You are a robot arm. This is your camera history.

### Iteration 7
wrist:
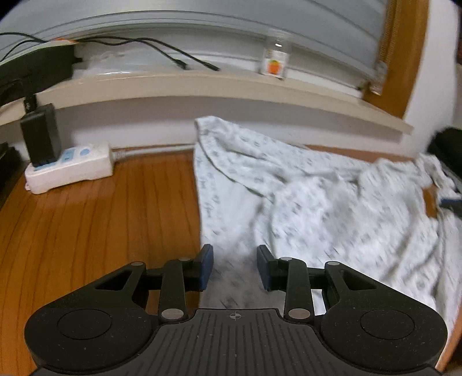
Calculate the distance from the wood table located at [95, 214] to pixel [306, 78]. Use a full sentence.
Taking depth into account, the wood table located at [95, 214] and pixel [306, 78] are 0.448 m apart.
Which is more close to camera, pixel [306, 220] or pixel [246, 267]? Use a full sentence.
Looking at pixel [306, 220] and pixel [246, 267], the camera sits closer to pixel [246, 267].

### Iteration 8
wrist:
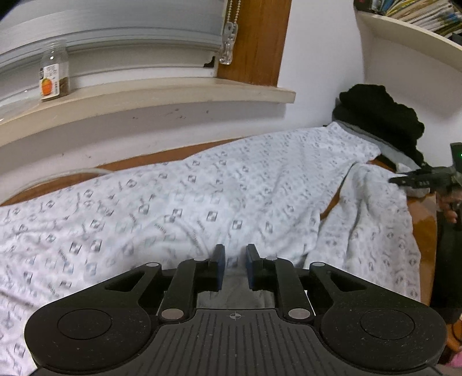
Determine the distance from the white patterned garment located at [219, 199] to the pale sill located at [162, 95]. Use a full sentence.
As the crow flies, the white patterned garment located at [219, 199] to the pale sill located at [162, 95] is 0.156 m.
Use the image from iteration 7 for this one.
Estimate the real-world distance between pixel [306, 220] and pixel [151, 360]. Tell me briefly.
Straight-line distance, pixel [306, 220] to pixel [151, 360]: 0.190 m.
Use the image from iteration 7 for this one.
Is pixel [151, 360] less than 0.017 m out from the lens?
No

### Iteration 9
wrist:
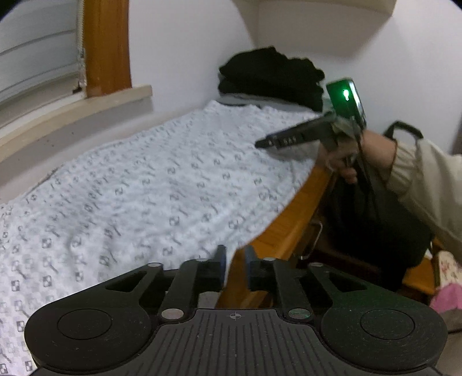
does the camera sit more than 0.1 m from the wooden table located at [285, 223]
Yes
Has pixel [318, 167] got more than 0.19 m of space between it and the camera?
Yes
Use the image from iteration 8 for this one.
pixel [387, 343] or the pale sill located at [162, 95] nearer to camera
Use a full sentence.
Measured from the camera, the closer of pixel [387, 343] and the pale sill located at [162, 95] is pixel [387, 343].
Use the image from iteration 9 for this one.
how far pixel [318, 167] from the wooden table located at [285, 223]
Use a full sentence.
A string stretched from pixel [318, 167] to the wooden table located at [285, 223] would measure 0.156 m.
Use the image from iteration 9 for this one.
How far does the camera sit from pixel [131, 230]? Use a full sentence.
The z-distance from the camera to pixel [131, 230] is 0.193 m.
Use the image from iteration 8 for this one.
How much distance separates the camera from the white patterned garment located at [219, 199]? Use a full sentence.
The depth of the white patterned garment located at [219, 199] is 0.222 m.
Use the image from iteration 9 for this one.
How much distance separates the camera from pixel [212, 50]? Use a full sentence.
Pixel [212, 50] appears at a camera distance of 0.561 m.
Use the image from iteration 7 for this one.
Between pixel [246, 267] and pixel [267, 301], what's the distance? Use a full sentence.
Going straight from pixel [246, 267] to pixel [267, 301] covers 0.032 m.
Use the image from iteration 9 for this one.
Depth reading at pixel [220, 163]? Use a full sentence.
The range from the camera to pixel [220, 163] is 0.314 m.
